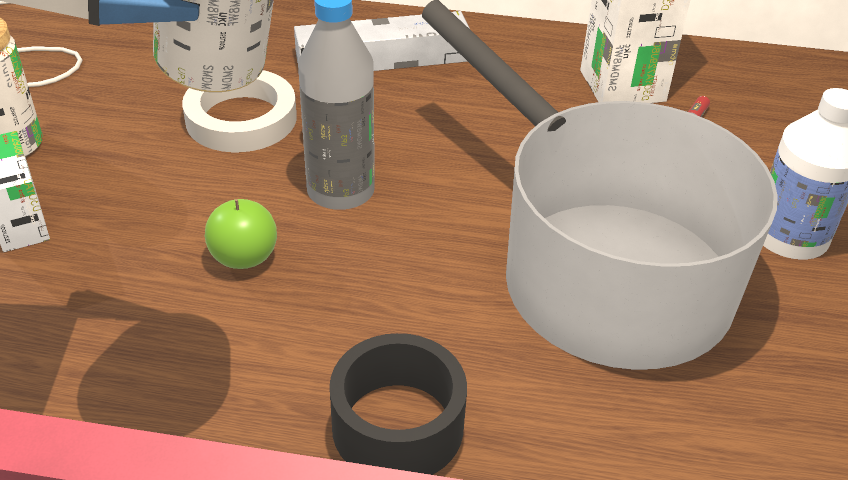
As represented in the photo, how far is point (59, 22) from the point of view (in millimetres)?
1111

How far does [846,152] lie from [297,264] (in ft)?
1.509

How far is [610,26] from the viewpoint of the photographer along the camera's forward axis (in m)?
0.966

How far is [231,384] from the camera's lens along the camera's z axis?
2.418 feet

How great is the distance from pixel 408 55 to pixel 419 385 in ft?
1.448

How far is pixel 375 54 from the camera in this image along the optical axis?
1041 mm

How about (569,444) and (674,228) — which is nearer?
(569,444)

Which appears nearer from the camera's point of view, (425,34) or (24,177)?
(24,177)

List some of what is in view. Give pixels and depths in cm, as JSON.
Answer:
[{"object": "pot", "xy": [628, 210], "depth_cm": 89.1}]

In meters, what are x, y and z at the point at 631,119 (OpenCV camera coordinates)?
(0.177, -0.103, 0.833)

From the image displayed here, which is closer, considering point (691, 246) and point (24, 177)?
point (24, 177)

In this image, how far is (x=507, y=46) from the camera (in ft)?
3.607

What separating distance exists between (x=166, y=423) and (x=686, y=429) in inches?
14.98

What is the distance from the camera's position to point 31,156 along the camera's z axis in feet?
3.056

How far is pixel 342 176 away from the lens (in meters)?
0.861

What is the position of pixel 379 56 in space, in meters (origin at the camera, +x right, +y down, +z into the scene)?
(-0.048, -0.196, 1.044)

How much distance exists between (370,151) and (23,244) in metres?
0.309

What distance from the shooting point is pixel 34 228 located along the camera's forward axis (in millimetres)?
832
